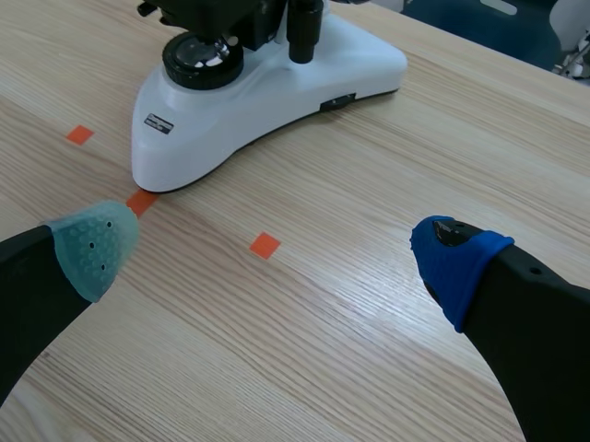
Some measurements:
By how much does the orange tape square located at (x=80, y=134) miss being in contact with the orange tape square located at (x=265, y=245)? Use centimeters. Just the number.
19.6
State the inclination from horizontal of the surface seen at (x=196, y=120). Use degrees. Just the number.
29
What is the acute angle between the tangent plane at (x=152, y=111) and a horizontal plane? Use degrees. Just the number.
21
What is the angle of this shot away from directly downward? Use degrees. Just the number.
29
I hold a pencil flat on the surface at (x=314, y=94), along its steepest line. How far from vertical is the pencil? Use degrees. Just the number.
6
